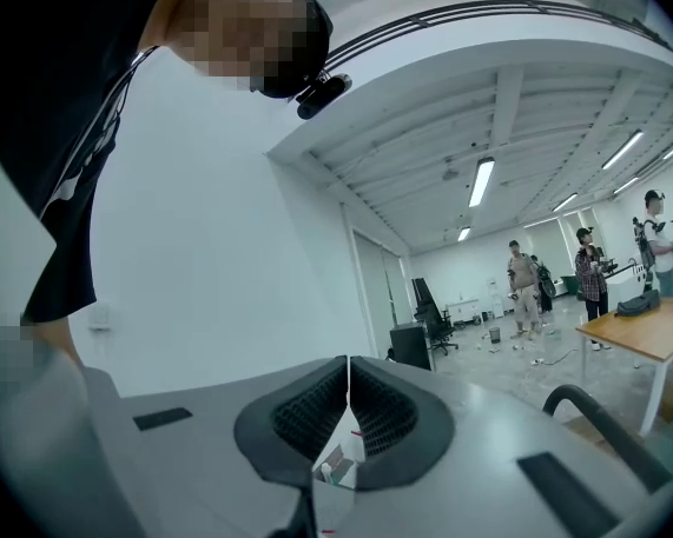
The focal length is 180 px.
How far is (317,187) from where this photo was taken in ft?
5.606

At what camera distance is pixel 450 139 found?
1403 mm

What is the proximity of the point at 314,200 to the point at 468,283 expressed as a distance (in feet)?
15.462

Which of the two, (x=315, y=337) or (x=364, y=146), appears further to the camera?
(x=364, y=146)

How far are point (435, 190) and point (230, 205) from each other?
2670 mm

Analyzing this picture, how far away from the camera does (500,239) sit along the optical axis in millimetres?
3727

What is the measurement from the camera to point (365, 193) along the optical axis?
2312 mm

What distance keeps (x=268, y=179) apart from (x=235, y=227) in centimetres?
50.3

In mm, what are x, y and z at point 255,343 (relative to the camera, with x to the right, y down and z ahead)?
(-404, 364, 804)

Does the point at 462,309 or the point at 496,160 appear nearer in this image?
the point at 496,160

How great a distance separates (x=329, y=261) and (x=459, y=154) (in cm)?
197.9

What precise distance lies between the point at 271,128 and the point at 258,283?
1.246 m

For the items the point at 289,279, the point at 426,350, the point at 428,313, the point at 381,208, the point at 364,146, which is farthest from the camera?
the point at 428,313

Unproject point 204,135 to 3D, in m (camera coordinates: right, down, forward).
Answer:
(-0.775, -0.766, 0.763)

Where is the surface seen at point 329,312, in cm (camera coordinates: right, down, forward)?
(-5.7, 34.4, 137.4)

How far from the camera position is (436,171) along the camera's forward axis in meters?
1.911

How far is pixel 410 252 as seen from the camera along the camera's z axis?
16.453 feet

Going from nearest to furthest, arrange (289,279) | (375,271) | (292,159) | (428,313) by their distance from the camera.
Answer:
(289,279)
(292,159)
(375,271)
(428,313)

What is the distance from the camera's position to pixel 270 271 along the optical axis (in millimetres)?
1007

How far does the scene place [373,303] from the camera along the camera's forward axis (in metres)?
2.665

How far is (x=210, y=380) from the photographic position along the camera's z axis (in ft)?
1.884

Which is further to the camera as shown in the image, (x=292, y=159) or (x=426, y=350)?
(x=426, y=350)

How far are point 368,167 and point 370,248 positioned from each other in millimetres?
1556
